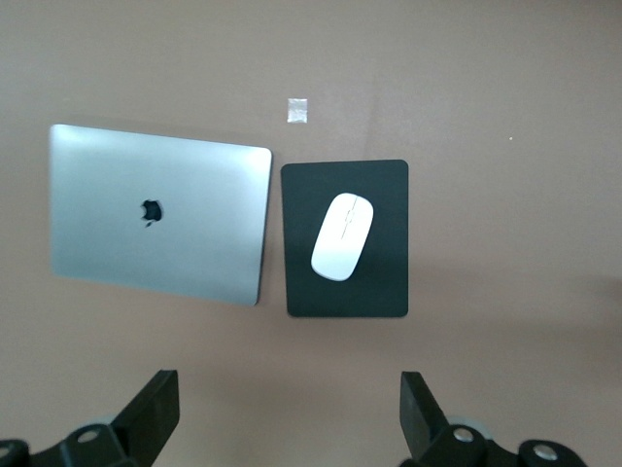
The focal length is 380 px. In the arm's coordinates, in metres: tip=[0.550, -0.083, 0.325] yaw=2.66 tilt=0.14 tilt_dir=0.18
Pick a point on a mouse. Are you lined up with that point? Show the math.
Mouse: at (342, 237)
Going straight down, the gripper lands at: (334, 240)
Offset right in the image ~ 0.010 m
Offset up in the image ~ 0.004 m
Image right, in the arm's axes = (cos(yaw), sin(yaw)) = (cos(2.66), sin(2.66)) = (-0.886, 0.463)
Image up, in the arm's axes = (-sin(yaw), cos(yaw)) = (-0.463, -0.886)
Move = offset right * image right + offset up * image up = 0.010 * (-0.886, 0.463) + 0.004 * (-0.463, -0.886) = (-0.011, 0.001) m
Target = tip + move = (0.550, -0.083) + (-0.011, 0.001) = (0.539, -0.082) m
Distance to move = sqrt((-0.011)**2 + 0.001**2) = 0.011 m
Lined up (within 0.02 m)? 0.011 < 0.02, so yes
